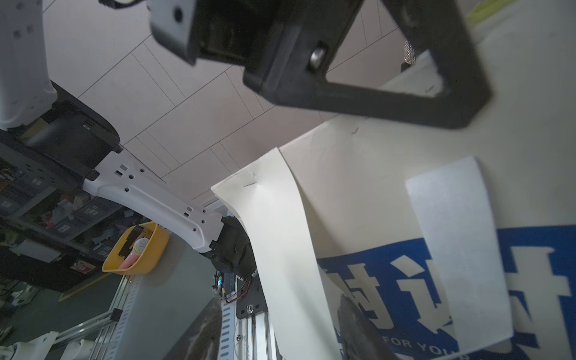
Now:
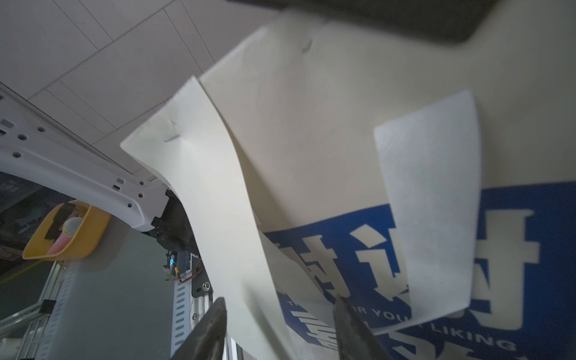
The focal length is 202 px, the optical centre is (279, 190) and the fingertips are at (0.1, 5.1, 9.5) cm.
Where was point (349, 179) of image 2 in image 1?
[389, 215]
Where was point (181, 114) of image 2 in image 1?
[261, 169]
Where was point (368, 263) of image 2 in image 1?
[409, 292]
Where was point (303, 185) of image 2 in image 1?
[352, 219]
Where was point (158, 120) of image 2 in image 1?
[243, 172]
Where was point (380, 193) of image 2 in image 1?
[414, 228]
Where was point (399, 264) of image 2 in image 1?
[439, 294]
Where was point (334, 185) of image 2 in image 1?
[378, 220]
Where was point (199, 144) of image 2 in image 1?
[271, 189]
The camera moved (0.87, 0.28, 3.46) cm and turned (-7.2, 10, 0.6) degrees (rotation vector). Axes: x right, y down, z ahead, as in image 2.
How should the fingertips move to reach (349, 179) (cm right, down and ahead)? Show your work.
Match in image 1: (389, 215)
Lens distortion: small, but non-square pixels can throw off triangulation
Depth ≈ 7.8 cm
Right of the camera = (x - centre x) * depth / focal length = (349 - 279) * 7.8 / 202 = 2.7 cm
Down from the camera = (y - centre y) * depth / focal length = (179 - 190) * 7.8 / 202 = -0.4 cm
From the fingertips = (right, down, depth) - fingertips = (2.7, -0.4, 7.8) - (0.1, 5.1, 9.5) = (2.6, -5.5, -1.7) cm
Would closing now pinch that exact spot? no
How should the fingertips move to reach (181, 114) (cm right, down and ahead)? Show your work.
Match in image 1: (261, 169)
Lens distortion: small
With the camera's turn undone = (261, 169) rotated by (7.2, -10, -0.6) degrees = (223, 142)
Parallax in x = 223 - 181 = 42 px
Pixels from centre = 223 - 279 = -56 px
Depth = (focal length * move right - pixels from centre * move ahead) / parallax = (202 * 0.87 - (-56) * 3.46) / 42 = (175.74 - (-193.76)) / 42 = 369.5 / 42 = 8.8 cm
Right of the camera ≈ -4.3 cm
Down from the camera ≈ -3.1 cm
From the fingertips = (right, down, depth) - fingertips = (-4.3, -3.1, 8.8) - (0.1, 5.1, 9.5) = (-4.4, -8.2, -0.7) cm
Would closing now pinch that exact spot? no
